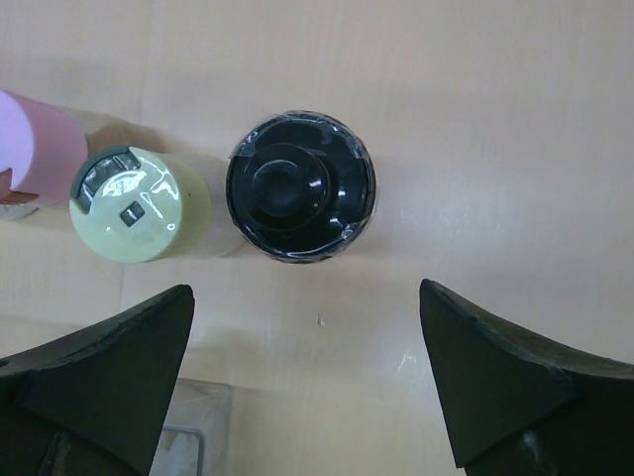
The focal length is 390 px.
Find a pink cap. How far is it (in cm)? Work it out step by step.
Position in the image: (43, 139)
Endpoints: (44, 103), (44, 205)
Size in pixels = 205 - 103 = 102 px
Actual size ≈ 4.5 cm
Depth = focal length · actual size / size in pixels = 390 · 4.5 / 102 = 17.2 cm
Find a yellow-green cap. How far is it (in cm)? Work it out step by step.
Position in the image: (140, 202)
Endpoints: (140, 150), (140, 262)
Size in pixels = 262 - 150 = 112 px
Actual size ≈ 4.4 cm
Depth = focal length · actual size / size in pixels = 390 · 4.4 / 112 = 15.3 cm
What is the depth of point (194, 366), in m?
0.267
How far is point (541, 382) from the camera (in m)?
0.067
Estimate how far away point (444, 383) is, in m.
0.119
